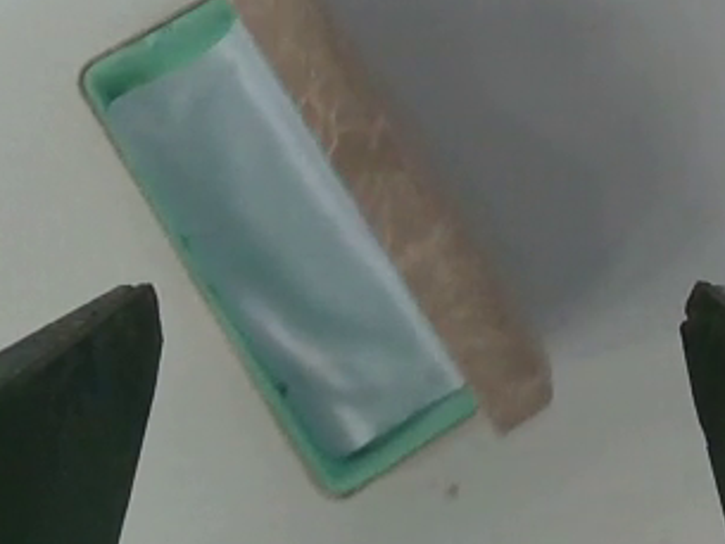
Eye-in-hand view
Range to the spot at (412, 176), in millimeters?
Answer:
Roughly 227 mm.
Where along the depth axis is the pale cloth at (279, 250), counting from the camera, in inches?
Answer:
12.2 in from the camera.
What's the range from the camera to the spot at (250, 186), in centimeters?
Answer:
Looks like 31.0 cm.
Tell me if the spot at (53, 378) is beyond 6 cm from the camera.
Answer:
yes
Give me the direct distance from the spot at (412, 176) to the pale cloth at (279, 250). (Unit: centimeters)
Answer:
Approximately 9.3 cm.
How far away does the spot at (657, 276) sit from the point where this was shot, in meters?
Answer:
Somewhere near 0.305 m.
